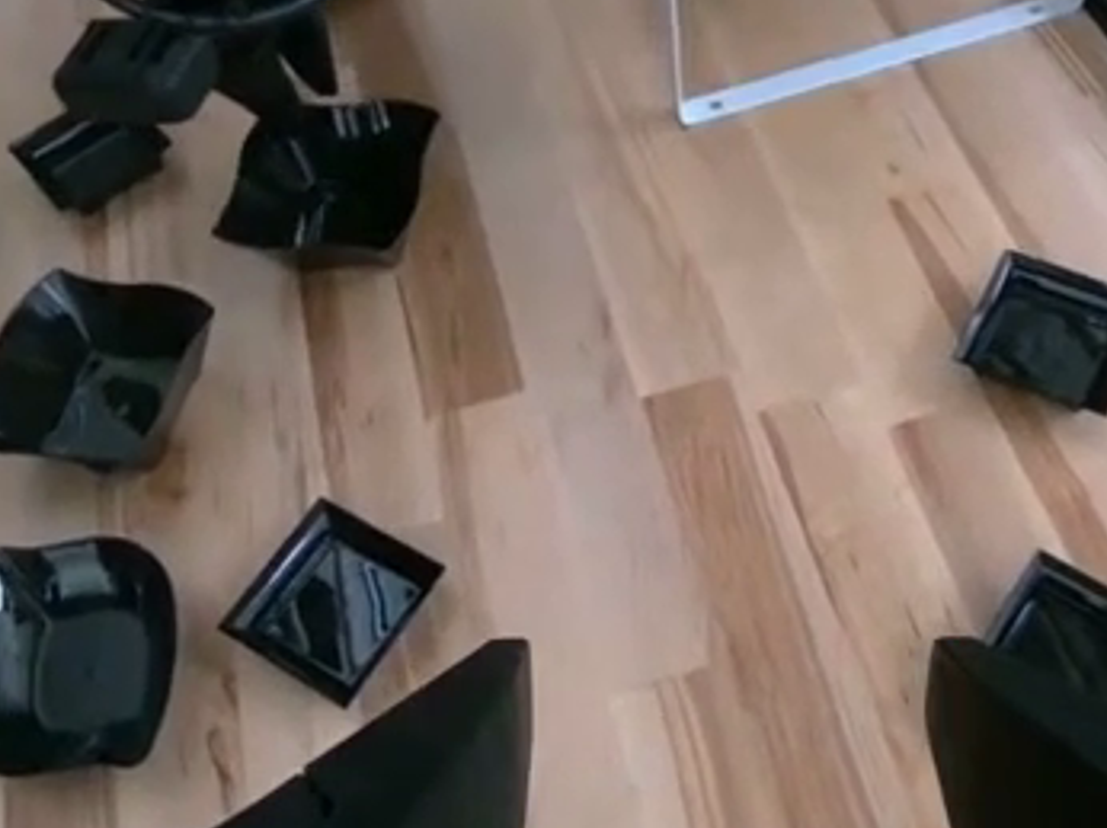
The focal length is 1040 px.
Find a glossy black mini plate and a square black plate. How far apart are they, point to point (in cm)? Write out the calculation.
Glossy black mini plate: pixel (1070, 624), depth ≈ 36.0 cm
Square black plate: pixel (331, 599), depth ≈ 38.6 cm
Gap across the image ≈ 26.5 cm
Depth gap = 38.6 - 36.0 = 2.6 cm
Distance = √(gap across the image² + depth gap²) = √(26.5² + 2.6²) = 26.6 cm
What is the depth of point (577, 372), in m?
0.440
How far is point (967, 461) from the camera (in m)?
0.406
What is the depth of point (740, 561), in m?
0.394
